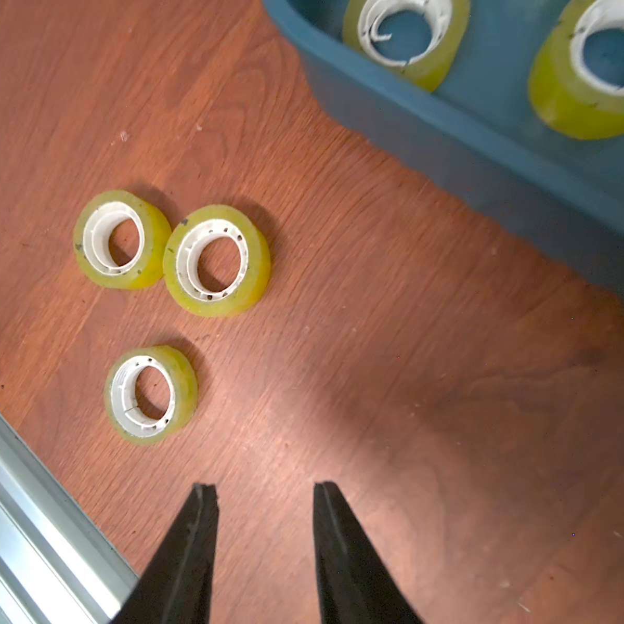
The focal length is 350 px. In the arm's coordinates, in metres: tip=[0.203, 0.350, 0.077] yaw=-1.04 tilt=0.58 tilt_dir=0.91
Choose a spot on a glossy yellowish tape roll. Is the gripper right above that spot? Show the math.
Glossy yellowish tape roll: at (424, 70)
Where the gripper would land: (308, 437)
Error right in the image ≈ 0.049 m
Error up in the image ≈ 0.143 m
Image right, in the arm's axes = (cos(yaw), sin(yaw)) = (cos(-1.04), sin(-1.04)) = (0.506, -0.862)
Image up, in the arm's axes = (-sin(yaw), cos(yaw)) = (0.862, 0.506)
Move = error right × image right + error up × image up = 0.049 × (0.506, -0.862) + 0.143 × (0.862, 0.506) = (0.148, 0.030) m
Target = tip + move = (0.203, 0.350) + (0.148, 0.030) = (0.351, 0.380) m
Distance to move = √(0.148² + 0.030²) = 0.151 m
Lined up (within 0.02 m)? 0.151 ≥ 0.02, so no
